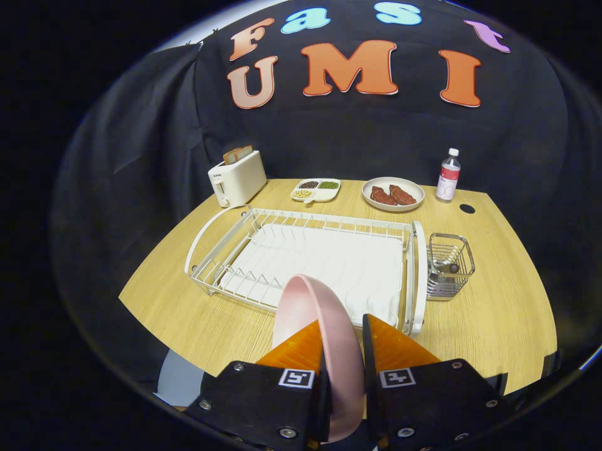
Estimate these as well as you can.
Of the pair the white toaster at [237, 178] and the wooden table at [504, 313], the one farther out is the white toaster.
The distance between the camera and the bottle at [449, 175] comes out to 450 mm.
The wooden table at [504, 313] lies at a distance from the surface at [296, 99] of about 925 mm.
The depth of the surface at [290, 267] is 405 mm.
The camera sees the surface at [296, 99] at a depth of 629 mm.
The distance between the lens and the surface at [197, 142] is 877 mm.
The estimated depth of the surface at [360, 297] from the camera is 314 mm.
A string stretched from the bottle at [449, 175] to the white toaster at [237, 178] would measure 621 mm.
